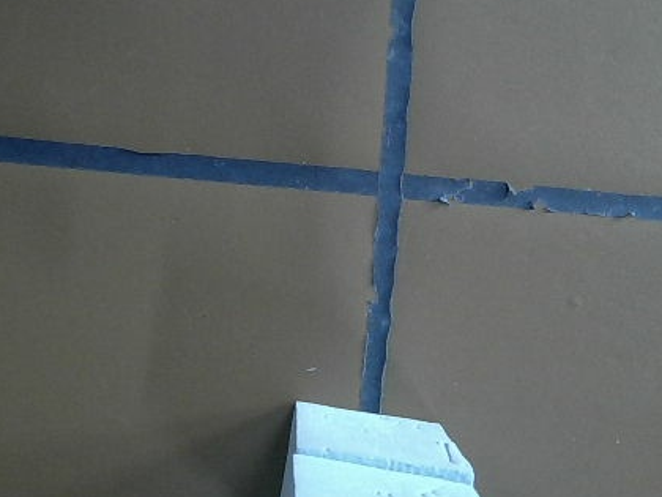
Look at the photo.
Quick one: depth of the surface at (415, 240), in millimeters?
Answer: 293
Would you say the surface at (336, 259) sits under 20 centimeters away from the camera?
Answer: Nope
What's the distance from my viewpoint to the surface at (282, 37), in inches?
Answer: 11.2
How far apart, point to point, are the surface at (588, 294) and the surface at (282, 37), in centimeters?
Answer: 16.0
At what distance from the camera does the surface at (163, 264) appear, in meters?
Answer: 0.289
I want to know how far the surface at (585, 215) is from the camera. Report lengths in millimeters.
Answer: 296
